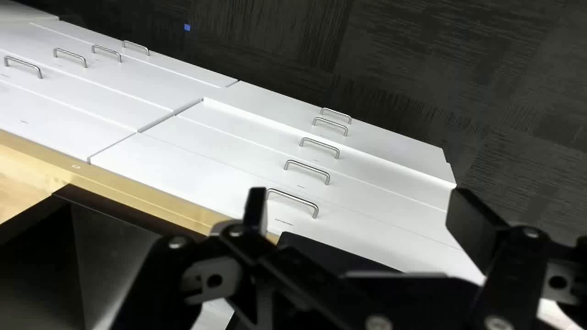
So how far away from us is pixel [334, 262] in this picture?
~450 mm
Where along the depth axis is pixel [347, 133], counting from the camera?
~1050 mm
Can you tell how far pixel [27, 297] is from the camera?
~535 mm
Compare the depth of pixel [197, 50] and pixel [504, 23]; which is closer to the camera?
pixel [504, 23]
